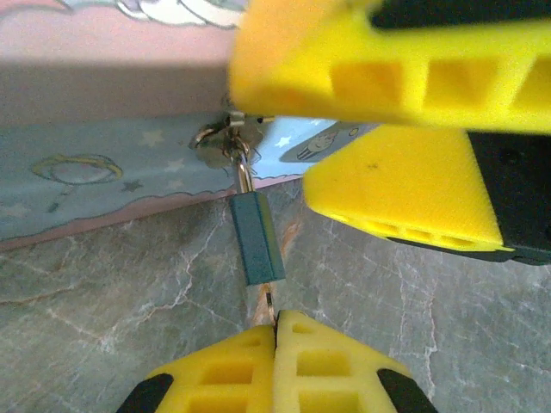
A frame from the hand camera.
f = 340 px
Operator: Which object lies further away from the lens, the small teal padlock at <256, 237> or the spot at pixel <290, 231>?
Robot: spot at pixel <290, 231>
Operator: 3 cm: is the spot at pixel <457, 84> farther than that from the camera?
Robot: Yep
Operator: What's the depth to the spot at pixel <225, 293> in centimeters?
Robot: 12.4
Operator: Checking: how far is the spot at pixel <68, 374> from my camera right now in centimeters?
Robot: 9.3
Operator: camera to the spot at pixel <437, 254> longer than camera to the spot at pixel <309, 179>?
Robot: Yep
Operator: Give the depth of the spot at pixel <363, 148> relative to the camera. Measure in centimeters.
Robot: 11.8
